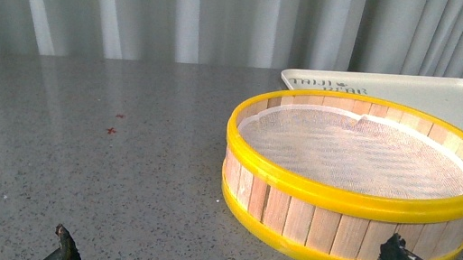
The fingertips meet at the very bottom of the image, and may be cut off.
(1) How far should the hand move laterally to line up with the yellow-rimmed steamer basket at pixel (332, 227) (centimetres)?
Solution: Maybe 8.5 cm right.
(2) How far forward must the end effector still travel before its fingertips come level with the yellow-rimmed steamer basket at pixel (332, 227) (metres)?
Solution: Still 0.117 m.
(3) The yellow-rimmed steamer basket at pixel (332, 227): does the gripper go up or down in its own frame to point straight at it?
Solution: You'd move down.
